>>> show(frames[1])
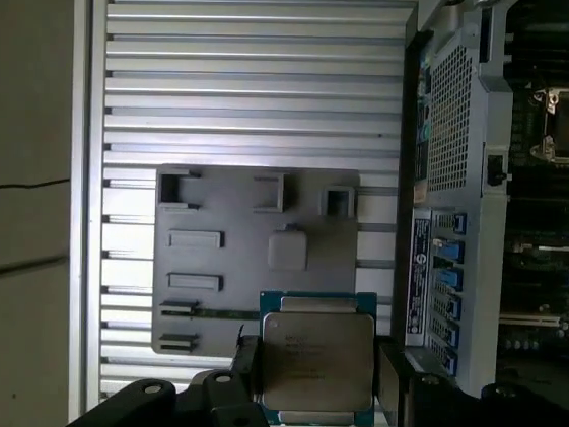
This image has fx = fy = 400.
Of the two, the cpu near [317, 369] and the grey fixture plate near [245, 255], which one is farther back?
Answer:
The grey fixture plate.
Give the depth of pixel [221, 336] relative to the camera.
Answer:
43.2 cm.
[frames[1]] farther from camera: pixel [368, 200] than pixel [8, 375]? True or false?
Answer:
False.
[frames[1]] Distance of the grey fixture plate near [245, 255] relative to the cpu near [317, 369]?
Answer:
28.3 cm.
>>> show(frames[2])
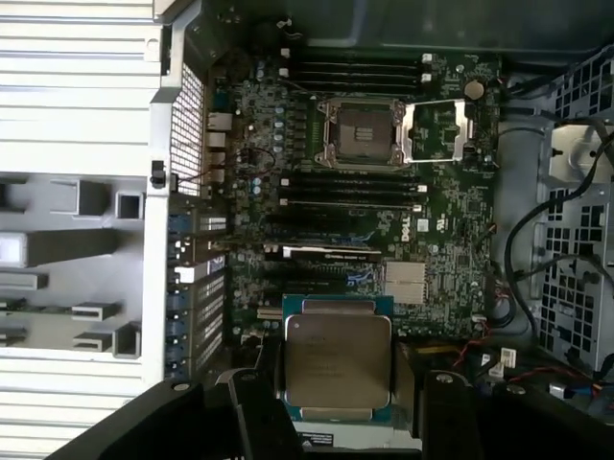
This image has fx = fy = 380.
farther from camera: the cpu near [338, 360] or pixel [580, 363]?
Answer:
Pixel [580, 363].
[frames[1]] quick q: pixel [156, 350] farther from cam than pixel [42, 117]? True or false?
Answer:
False.
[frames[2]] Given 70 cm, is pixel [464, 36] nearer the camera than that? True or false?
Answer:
True.
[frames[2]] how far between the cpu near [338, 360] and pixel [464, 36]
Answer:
35.9 cm.
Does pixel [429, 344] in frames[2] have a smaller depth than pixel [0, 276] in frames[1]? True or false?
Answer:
True.
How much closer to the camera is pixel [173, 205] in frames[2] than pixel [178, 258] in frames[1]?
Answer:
13.0 cm.
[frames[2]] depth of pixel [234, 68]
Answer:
40.7 cm.
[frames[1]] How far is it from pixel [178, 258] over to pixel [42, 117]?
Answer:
113.5 cm.
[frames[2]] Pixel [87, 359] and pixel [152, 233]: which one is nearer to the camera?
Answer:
Pixel [152, 233].
